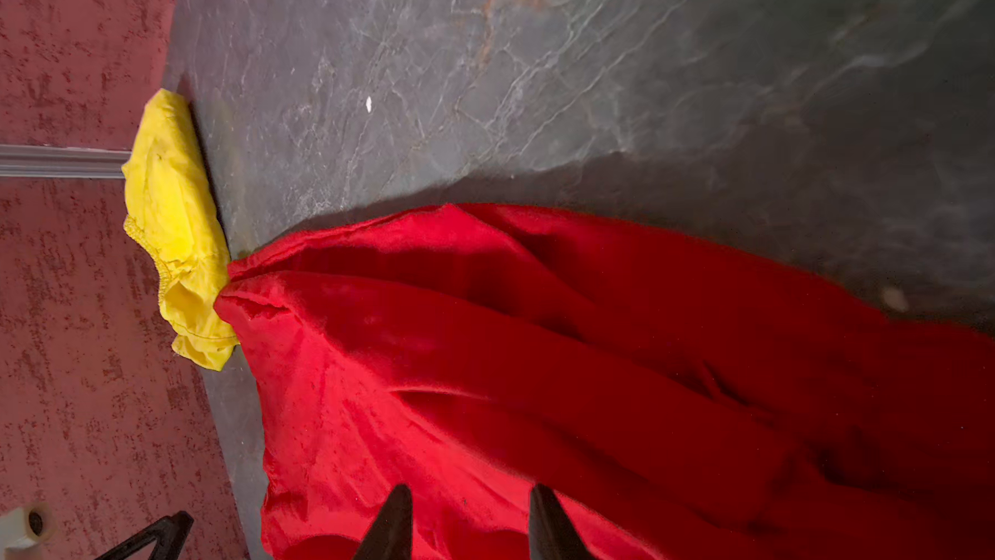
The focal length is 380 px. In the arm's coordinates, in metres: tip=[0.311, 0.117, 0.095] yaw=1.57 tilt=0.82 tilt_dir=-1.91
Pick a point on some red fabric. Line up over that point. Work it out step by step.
Red fabric: at (766, 439)
Where the gripper would land: (604, 391)
Error right in the picture ≈ 0.052 m
Error up in the picture ≈ 0.010 m (measured in the arm's xy plane; from this camera angle, the point appears below the landing spot)
Picture right, in the arm's axes = (cos(yaw), sin(yaw)) = (cos(1.57), sin(1.57)) = (0.001, 1.000)
Picture up, in the arm's axes = (-sin(yaw), cos(yaw)) = (-1.000, 0.001)
Move = error right · picture right + error up · picture up = 0.052 · (0.001, 1.000) + 0.010 · (-1.000, 0.001) = (-0.010, 0.052) m
Target = tip + move = (0.311, 0.117) + (-0.010, 0.052) = (0.301, 0.169) m
Length of the move = √((-0.010)² + 0.052²) = 0.053 m
Lined up to begin with (within 0.02 m)? 0.053 ≥ 0.02, so no
